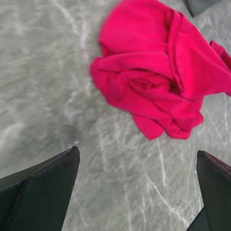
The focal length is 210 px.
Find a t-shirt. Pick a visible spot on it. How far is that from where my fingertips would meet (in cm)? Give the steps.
Where the fingertips would meet: at (136, 154), depth ≈ 14.9 cm
T-shirt: at (156, 74), depth ≈ 30.0 cm
Forward = object depth − fingertip depth = 30.0 − 14.9 = 15.1 cm
Right of the fingertips ≈ 2.3 cm
Down from the fingertips ≈ -9.7 cm
Straight-line distance = √(forward² + right² + down²) = √(15.1² + 2.3² + (-9.7)²) = 18.1 cm
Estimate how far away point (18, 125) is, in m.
0.241
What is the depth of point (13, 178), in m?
0.090
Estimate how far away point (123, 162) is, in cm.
32.1
